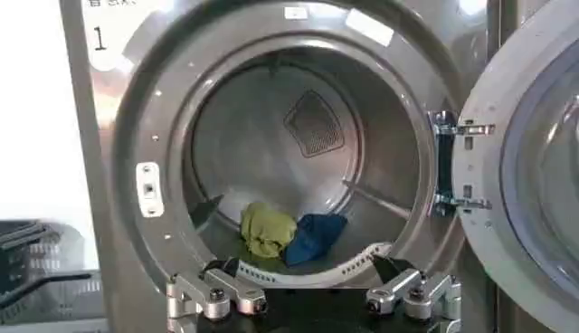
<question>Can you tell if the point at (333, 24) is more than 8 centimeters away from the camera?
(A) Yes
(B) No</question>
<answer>A</answer>
